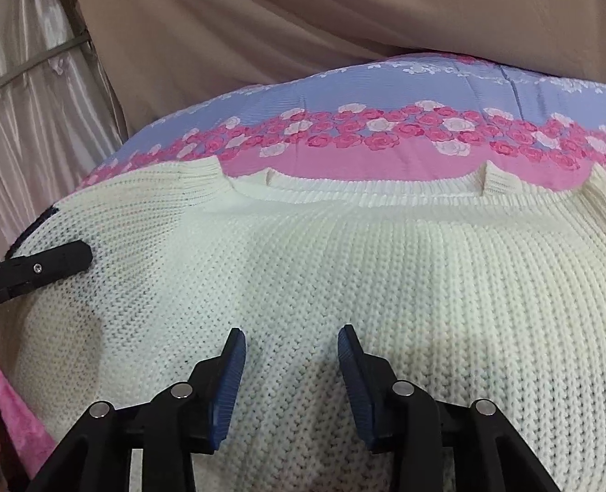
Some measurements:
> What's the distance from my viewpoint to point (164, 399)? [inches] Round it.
3
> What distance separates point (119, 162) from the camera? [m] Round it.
0.53
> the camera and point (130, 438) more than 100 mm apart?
No.
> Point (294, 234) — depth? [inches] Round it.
7
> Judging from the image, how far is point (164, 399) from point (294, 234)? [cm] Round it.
12
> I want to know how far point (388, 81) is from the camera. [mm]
354
